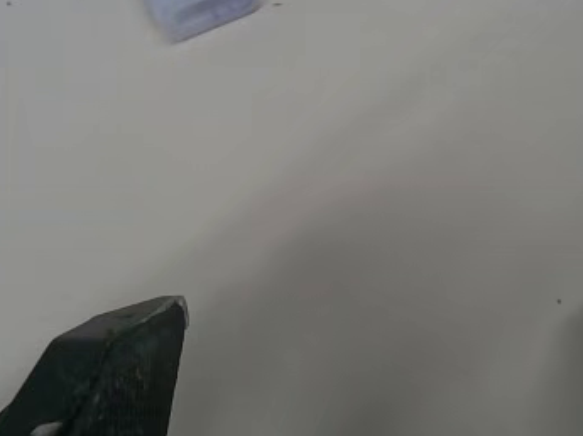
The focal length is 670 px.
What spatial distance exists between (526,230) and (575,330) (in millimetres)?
21

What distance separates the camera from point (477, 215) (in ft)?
0.426

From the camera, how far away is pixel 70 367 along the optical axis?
7.4cm

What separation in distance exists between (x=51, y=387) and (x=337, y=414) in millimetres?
61

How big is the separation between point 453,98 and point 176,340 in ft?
0.255

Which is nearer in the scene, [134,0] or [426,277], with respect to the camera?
[426,277]

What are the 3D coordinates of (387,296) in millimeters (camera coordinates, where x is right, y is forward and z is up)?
(18, 127, -15)

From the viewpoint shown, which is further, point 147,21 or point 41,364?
point 147,21

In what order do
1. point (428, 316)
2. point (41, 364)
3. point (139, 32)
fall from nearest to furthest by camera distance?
point (41, 364) → point (428, 316) → point (139, 32)

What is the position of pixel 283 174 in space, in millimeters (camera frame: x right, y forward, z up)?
(-2, 140, 9)

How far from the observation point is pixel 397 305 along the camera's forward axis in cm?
12.6

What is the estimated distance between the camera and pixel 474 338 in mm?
121

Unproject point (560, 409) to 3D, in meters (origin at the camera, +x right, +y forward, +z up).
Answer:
(0.048, 0.114, -0.035)

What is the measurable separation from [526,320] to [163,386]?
0.222 feet

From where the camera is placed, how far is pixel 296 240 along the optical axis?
134 mm

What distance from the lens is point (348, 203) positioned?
0.135m

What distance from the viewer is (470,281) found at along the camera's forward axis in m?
0.125

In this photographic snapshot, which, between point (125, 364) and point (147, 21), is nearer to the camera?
point (125, 364)

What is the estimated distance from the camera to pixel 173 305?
0.100 m

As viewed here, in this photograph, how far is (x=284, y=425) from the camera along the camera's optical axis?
0.119m

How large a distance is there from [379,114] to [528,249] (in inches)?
1.66

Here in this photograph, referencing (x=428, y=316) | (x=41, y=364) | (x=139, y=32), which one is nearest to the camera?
(x=41, y=364)

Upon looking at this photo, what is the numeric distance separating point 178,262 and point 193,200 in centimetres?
1.4
